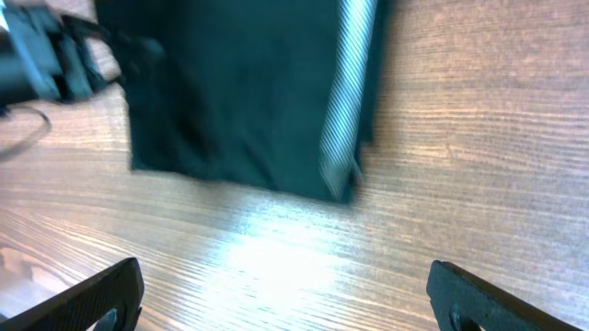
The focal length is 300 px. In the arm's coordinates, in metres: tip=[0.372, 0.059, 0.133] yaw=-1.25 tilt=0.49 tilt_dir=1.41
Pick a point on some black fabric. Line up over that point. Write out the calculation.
Black fabric: pixel (227, 97)
Going straight down, the gripper lands at: (375, 176)
Offset right in the image ~ -0.135 m
Offset up in the image ~ 0.057 m
Image right, in the arm's axes = (cos(yaw), sin(yaw)) = (cos(-1.25), sin(-1.25)) = (0.315, -0.949)
Image up, in the arm's axes = (-sin(yaw), cos(yaw)) = (0.949, 0.315)
Move = offset right * image right + offset up * image up = -0.135 * (0.315, -0.949) + 0.057 * (0.949, 0.315) = (0.012, 0.146) m
New position = tip + move = (0.372, 0.059) + (0.012, 0.146) = (0.384, 0.205) m
Length of the move = sqrt(0.012**2 + 0.146**2) = 0.146 m
Lined up before moving (within 0.02 m)? 0.146 >= 0.02, so no
